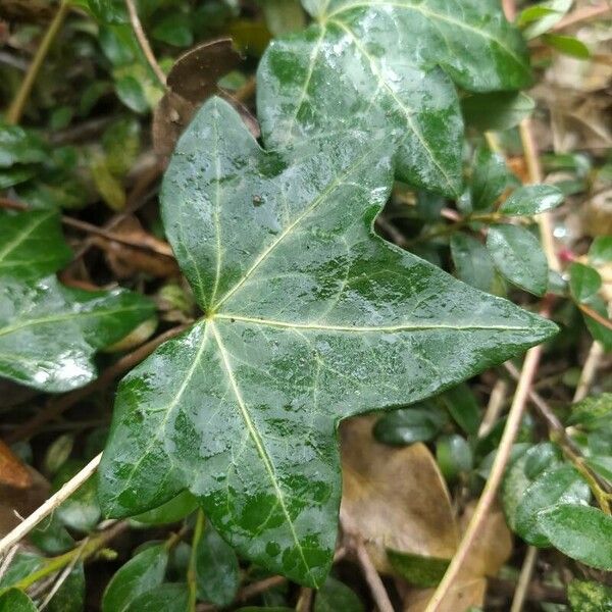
Looking through the camera, the thin stick at (491,479) is about 18.8 centimeters away.
The real-world distance between the glossy wet leaf at (288,340) and the thin stick at (491,479) is approximately 5.2 centimeters.
Comparing the glossy wet leaf at (288,340) with the brown twig at (90,388), the nearer to the camera is the glossy wet leaf.
Between the curled dry leaf at (414,515) and the pale leaf midrib at (260,446), the more distant from the lens is the curled dry leaf.
The estimated depth of the plant stem at (193,562) from the camera is 18.4 centimeters.
